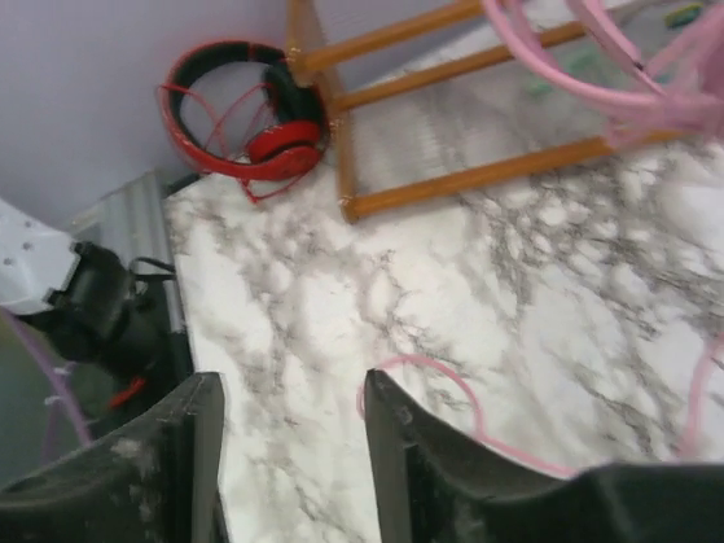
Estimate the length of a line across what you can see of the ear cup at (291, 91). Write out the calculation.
Actual size ≈ 6.7 cm
Endpoints: (282, 64), (301, 119)
Size in the image = √((301 − 282)² + (119 − 64)²) = 58 px
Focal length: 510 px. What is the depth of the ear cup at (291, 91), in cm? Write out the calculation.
Depth = focal length × actual size ÷ size in the image = 510 × 6.7 ÷ 58 = 58.9 cm
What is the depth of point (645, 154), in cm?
43.9
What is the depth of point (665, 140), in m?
0.440
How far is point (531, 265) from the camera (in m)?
0.427
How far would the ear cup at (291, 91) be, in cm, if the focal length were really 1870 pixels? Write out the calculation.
Depth = focal length × actual size ÷ size in the image = 1870 × 6.7 ÷ 58 = 216.0 cm
